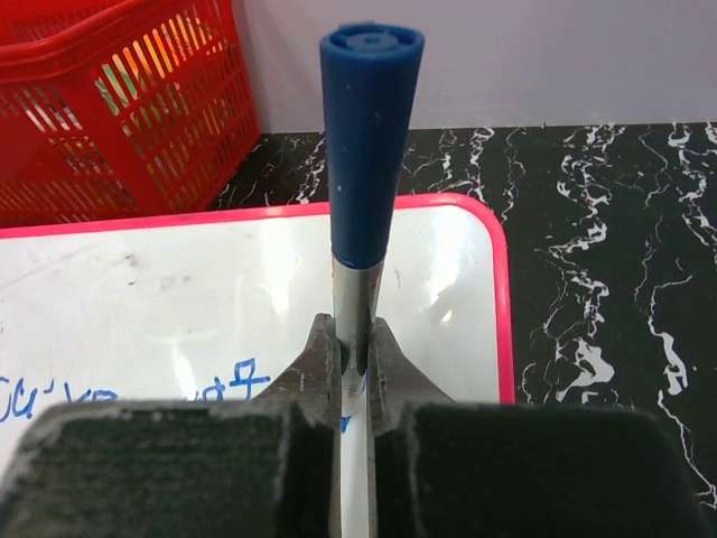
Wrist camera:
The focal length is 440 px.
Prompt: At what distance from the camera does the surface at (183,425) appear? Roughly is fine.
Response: 3 cm

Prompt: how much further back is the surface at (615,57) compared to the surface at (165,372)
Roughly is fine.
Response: 26 cm

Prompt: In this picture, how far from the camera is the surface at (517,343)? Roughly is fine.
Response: 35 cm

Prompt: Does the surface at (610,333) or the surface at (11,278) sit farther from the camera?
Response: The surface at (610,333)

